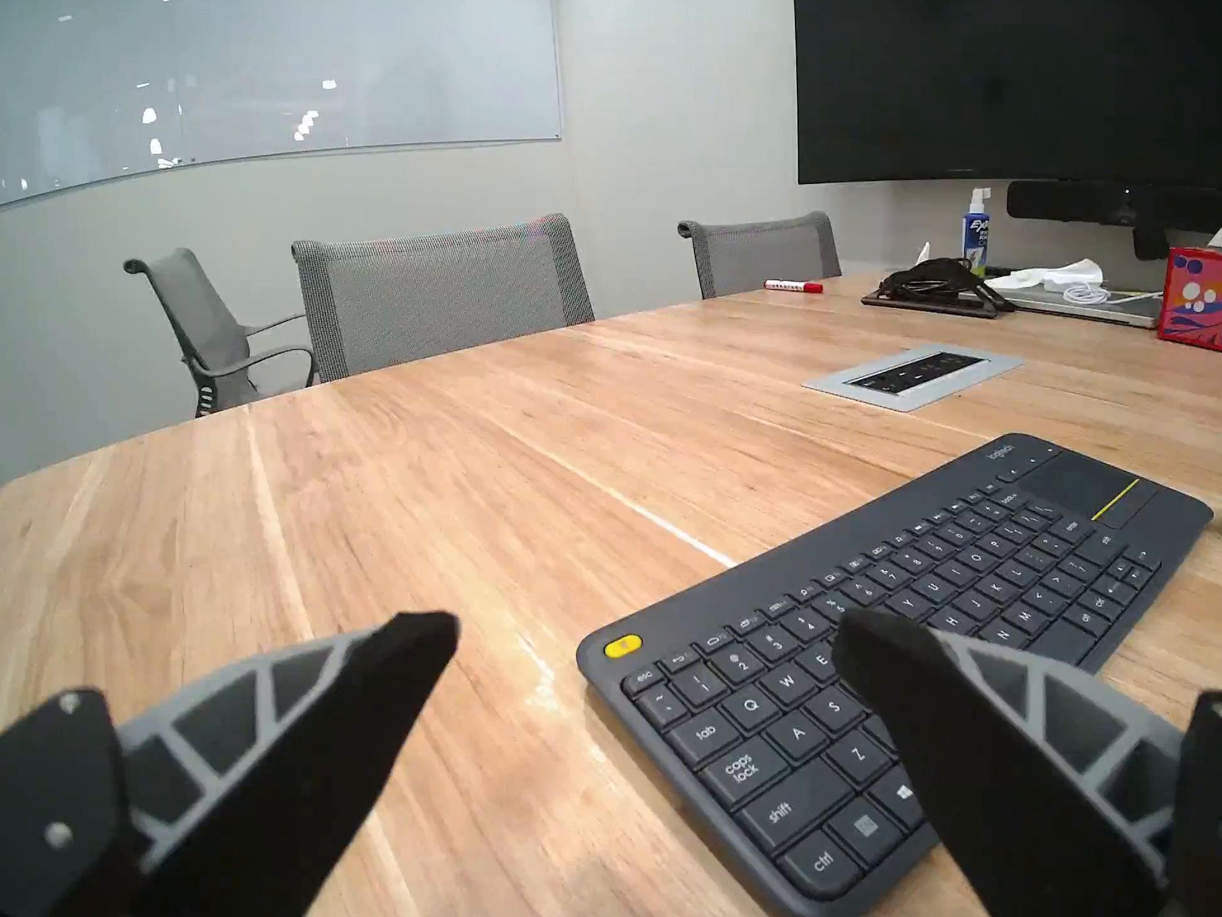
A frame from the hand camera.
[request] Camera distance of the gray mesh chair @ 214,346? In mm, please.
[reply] Measured from the camera, the gray mesh chair @ 214,346 is 1372 mm away.
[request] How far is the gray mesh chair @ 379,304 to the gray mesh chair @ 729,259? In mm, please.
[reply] The gray mesh chair @ 729,259 lies at a distance from the gray mesh chair @ 379,304 of about 704 mm.
